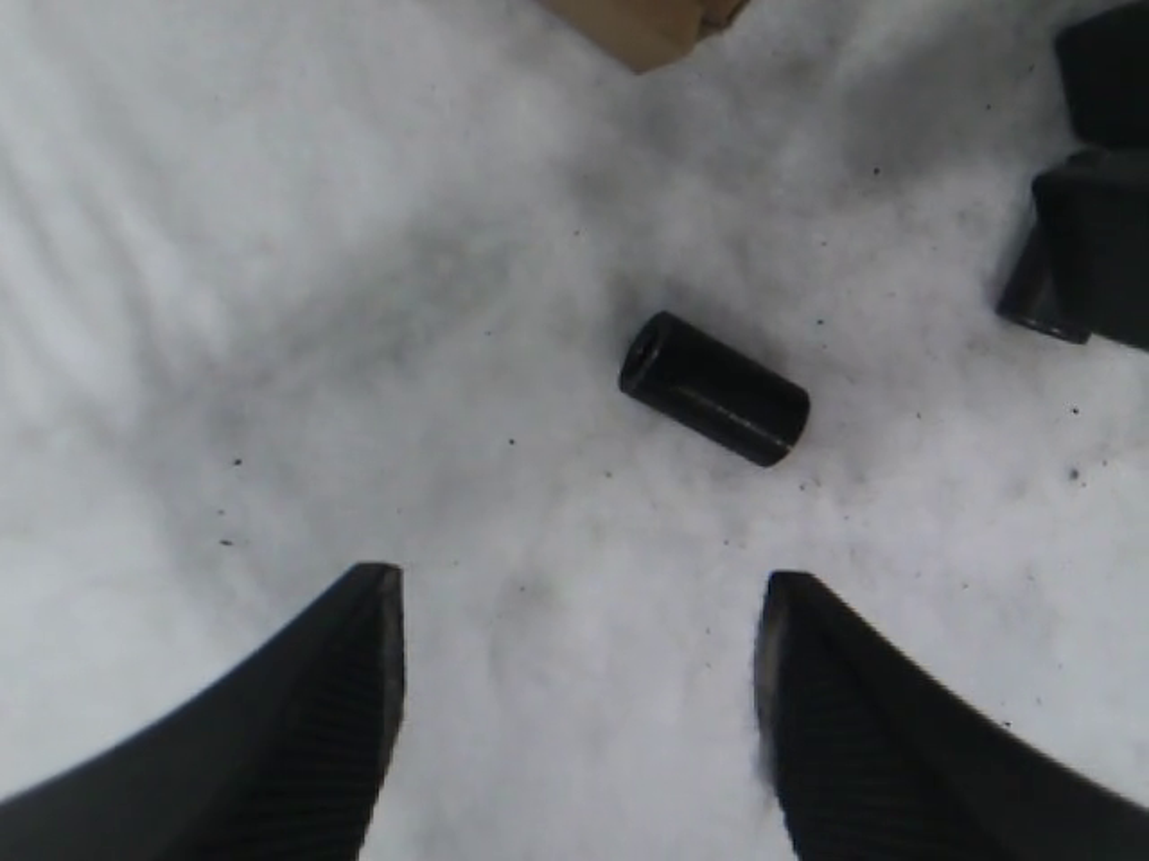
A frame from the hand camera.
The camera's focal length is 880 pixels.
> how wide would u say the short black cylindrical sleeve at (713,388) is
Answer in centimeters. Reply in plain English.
The real-world width of the short black cylindrical sleeve at (713,388) is close to 1.6 cm.
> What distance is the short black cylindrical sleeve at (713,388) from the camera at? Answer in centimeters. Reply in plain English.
The short black cylindrical sleeve at (713,388) lies at roughly 16.1 cm from the camera.
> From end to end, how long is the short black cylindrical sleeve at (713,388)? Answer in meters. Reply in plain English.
Tip to tip, the short black cylindrical sleeve at (713,388) measures about 0.036 m.
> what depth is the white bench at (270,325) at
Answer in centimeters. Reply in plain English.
From where the picture was taken, the white bench at (270,325) is about 16.3 cm away.
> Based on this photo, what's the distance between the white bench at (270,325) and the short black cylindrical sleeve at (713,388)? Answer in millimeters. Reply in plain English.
A straight line from the white bench at (270,325) to the short black cylindrical sleeve at (713,388) would be 82 mm long.
